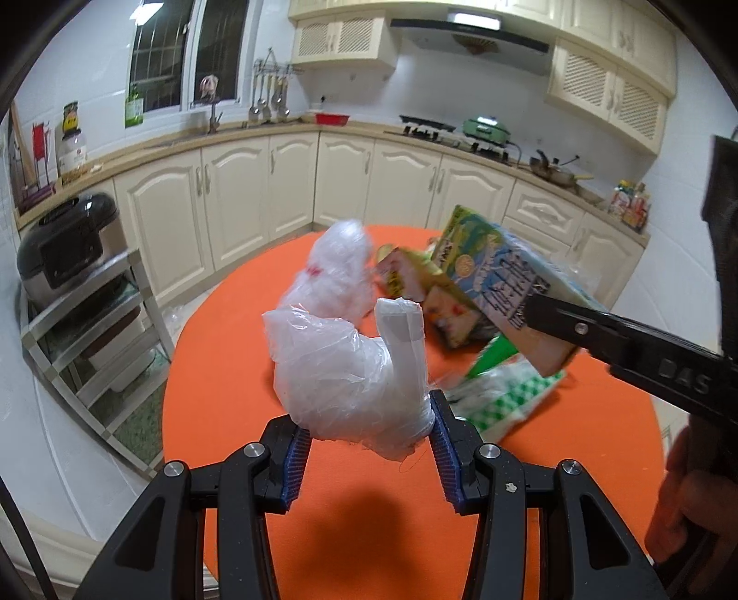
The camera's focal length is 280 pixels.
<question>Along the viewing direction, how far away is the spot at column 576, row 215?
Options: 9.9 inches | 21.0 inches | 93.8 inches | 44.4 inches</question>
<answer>44.4 inches</answer>
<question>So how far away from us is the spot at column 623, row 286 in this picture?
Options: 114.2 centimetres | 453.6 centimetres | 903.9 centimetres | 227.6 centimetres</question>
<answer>114.2 centimetres</answer>
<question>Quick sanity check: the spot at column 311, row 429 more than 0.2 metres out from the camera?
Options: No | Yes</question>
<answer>No</answer>
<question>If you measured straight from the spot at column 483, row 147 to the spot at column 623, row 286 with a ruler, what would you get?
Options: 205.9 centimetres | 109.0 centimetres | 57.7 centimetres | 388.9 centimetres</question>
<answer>109.0 centimetres</answer>
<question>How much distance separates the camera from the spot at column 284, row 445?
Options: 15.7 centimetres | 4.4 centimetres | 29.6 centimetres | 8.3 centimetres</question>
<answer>8.3 centimetres</answer>
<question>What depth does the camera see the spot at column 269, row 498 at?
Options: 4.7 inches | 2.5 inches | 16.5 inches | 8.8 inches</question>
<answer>2.5 inches</answer>
